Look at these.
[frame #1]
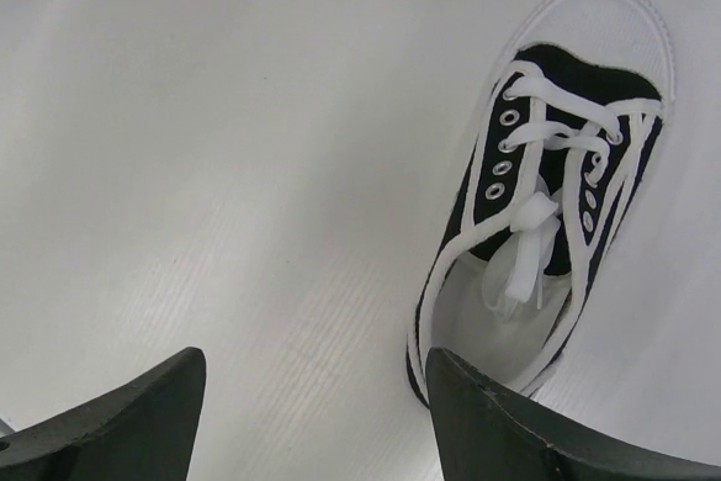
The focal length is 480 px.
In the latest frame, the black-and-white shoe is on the right.
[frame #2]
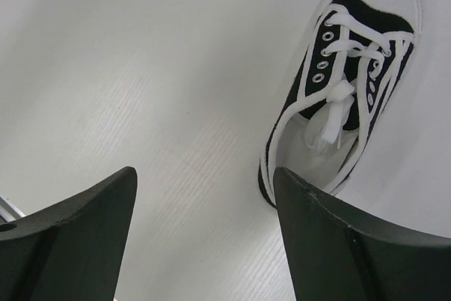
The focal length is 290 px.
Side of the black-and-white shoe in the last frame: right.
